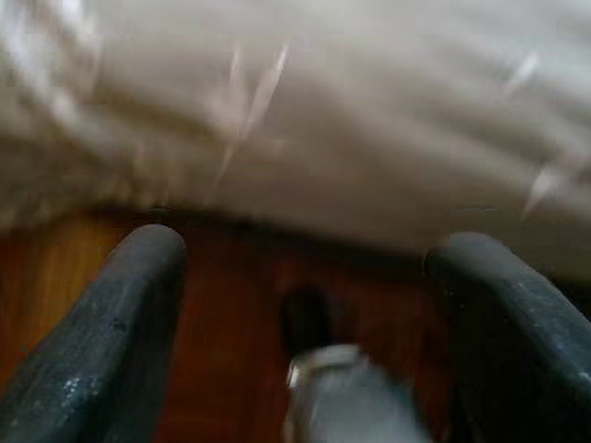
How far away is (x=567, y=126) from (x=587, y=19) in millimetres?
61

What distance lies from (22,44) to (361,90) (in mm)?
188

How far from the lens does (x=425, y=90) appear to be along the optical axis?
247 millimetres

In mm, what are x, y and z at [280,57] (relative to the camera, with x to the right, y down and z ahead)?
(-9, -90, 243)

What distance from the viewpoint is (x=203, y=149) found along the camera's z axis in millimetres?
256

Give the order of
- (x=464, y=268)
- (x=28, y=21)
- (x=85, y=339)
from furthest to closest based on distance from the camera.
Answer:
1. (x=28, y=21)
2. (x=464, y=268)
3. (x=85, y=339)

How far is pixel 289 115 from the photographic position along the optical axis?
0.247 metres

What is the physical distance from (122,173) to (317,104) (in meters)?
0.126

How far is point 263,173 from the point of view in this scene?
26.4cm

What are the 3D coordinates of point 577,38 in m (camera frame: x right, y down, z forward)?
(0.157, -0.102, 0.254)

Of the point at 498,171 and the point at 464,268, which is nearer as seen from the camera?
the point at 464,268

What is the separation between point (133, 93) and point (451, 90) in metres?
0.176

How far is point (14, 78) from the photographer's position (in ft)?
0.786

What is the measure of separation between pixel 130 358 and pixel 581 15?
0.980ft

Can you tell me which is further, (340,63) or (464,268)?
(340,63)

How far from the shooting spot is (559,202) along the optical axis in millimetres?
266

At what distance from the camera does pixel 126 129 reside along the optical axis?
250mm

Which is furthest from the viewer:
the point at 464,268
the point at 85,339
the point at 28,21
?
the point at 28,21

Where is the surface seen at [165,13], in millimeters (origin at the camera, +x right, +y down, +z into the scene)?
(-72, -114, 240)

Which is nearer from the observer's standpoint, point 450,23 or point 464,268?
point 464,268

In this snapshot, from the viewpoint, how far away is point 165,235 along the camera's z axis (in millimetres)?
94

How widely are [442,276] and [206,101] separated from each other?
186mm

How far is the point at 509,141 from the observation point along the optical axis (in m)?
0.253
